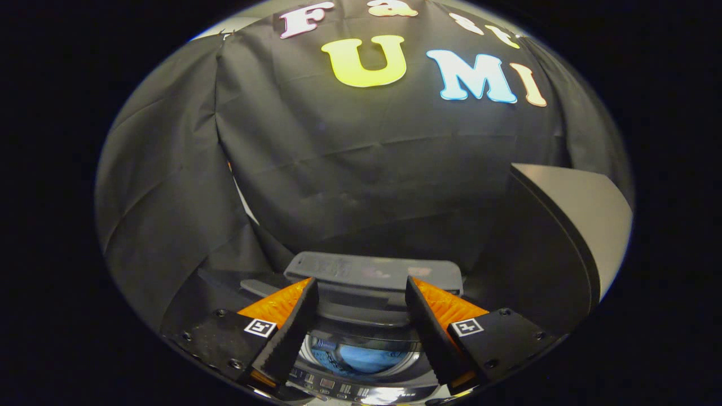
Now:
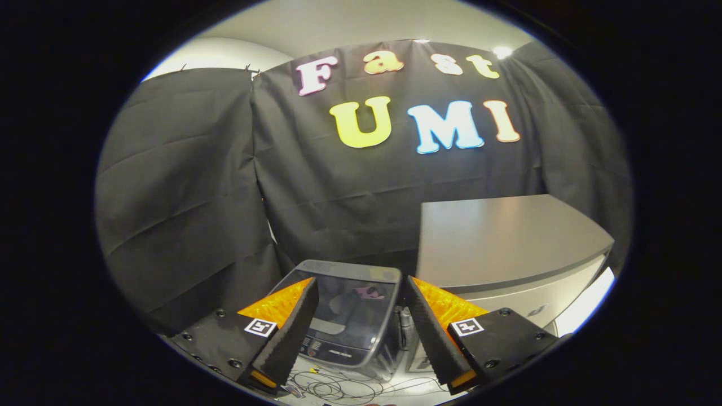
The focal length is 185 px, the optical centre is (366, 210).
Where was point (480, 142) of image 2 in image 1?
[513, 98]
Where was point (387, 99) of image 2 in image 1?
[400, 38]
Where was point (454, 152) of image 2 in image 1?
[484, 104]
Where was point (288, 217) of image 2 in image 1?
[266, 185]
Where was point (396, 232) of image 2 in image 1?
[411, 196]
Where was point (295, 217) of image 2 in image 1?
[275, 184]
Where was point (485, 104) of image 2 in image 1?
[512, 65]
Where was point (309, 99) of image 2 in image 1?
[293, 40]
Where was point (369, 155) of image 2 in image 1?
[376, 97]
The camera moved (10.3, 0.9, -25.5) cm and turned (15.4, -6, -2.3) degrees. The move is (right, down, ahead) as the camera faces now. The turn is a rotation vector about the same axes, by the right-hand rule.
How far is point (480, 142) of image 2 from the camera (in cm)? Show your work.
Match in image 1: (513, 98)
Lens distortion: too large to triangulate
Depth by eye ≈ 76.7 cm
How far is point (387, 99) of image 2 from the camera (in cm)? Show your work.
Match in image 1: (400, 38)
Lens distortion: too large to triangulate
Depth by eye ≈ 81.3 cm
